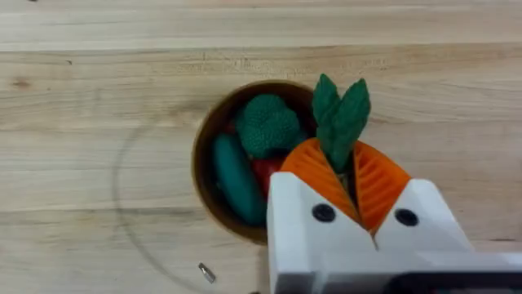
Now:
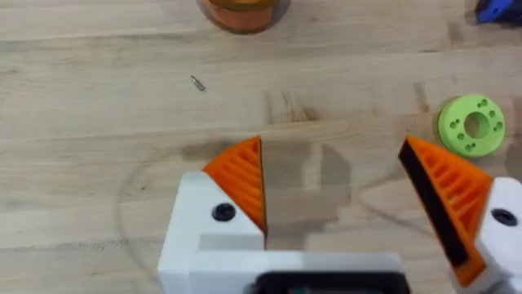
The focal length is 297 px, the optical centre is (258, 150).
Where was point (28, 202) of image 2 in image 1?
out of view
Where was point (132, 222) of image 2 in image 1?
out of view
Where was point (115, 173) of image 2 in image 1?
out of view
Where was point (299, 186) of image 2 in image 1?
out of view
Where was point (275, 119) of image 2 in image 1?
out of view
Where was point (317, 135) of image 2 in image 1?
out of view
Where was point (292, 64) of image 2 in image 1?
out of view
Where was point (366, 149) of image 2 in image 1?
out of view
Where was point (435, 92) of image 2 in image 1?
out of view
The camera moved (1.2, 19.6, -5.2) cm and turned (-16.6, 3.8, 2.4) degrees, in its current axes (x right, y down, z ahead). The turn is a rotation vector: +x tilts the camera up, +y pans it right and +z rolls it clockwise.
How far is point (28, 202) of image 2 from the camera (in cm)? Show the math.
Same point in image 1: out of view, so can't triangulate
Estimated depth ≈ 34.5 cm
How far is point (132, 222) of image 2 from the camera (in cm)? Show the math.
Same point in image 1: out of view, so can't triangulate
Estimated depth ≈ 35.1 cm
